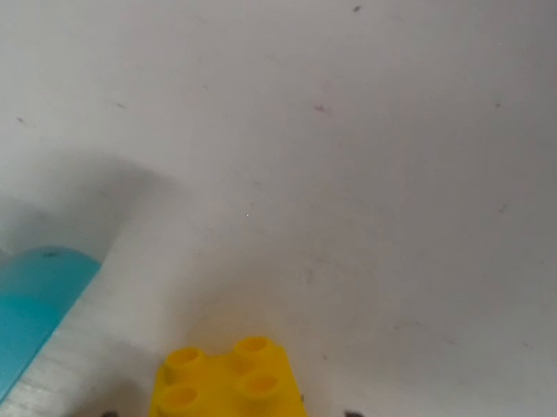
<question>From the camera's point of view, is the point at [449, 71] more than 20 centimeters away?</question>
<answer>No.</answer>
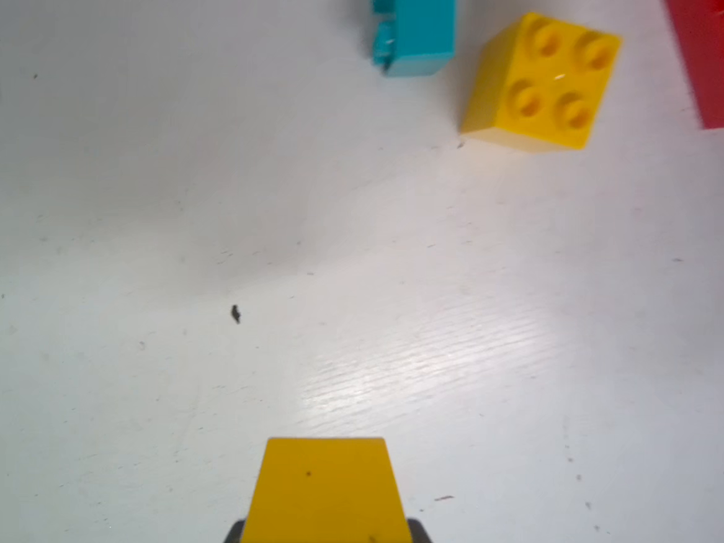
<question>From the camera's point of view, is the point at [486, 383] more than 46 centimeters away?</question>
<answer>No.</answer>
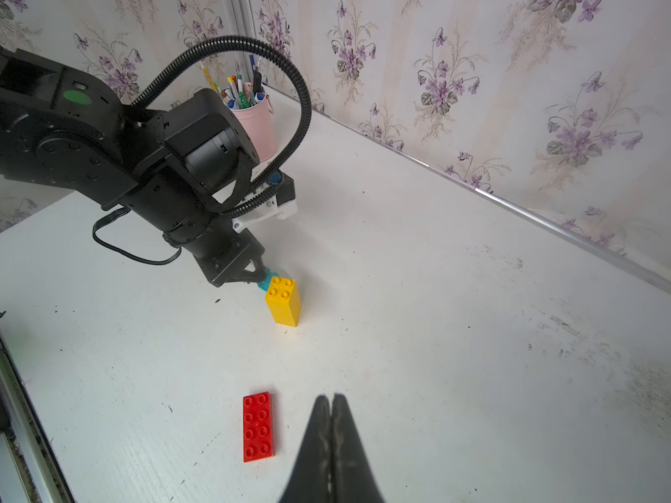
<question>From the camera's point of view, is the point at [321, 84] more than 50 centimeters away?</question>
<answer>Yes.</answer>
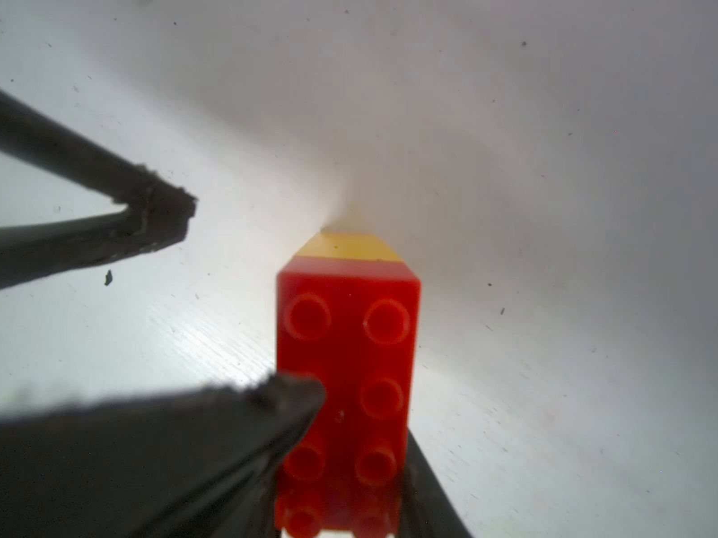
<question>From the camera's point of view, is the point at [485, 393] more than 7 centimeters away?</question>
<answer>Yes.</answer>
